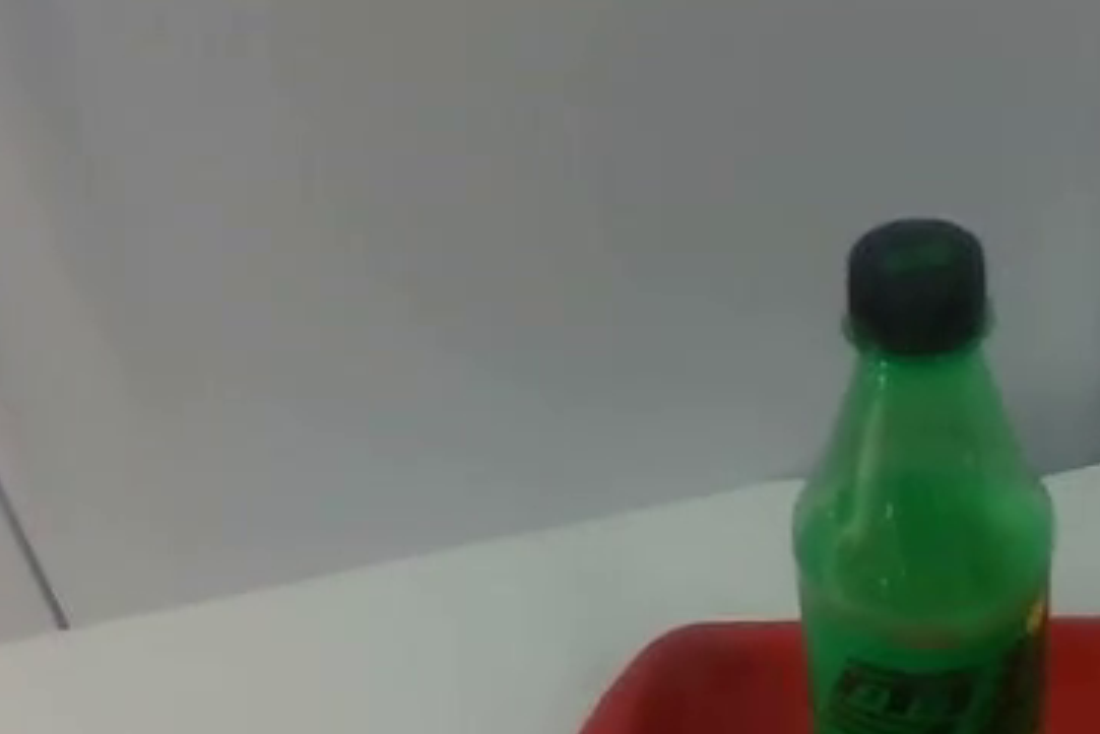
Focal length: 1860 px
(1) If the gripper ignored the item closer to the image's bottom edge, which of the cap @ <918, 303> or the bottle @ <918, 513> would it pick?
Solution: The cap
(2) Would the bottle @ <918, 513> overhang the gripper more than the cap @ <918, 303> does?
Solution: Yes
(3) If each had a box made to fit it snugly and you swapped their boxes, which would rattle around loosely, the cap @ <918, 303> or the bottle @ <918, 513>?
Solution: The cap
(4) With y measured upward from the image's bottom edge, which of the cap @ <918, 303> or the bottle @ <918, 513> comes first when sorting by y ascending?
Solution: The bottle
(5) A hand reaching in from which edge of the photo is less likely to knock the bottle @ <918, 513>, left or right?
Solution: Left
